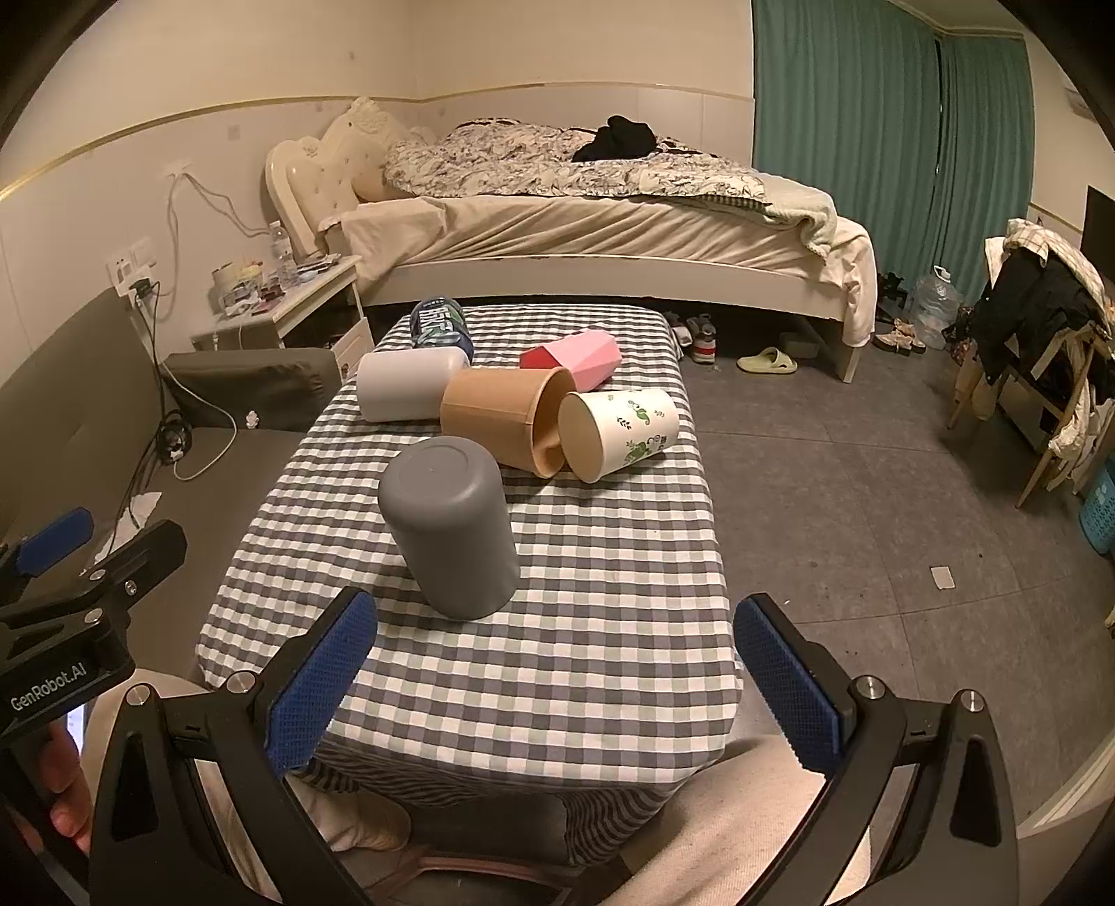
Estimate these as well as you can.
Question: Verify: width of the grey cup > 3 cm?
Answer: yes

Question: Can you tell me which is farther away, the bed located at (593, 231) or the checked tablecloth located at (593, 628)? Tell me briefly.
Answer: The bed.

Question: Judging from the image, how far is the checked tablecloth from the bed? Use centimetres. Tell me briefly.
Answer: Somewhere around 124 cm.

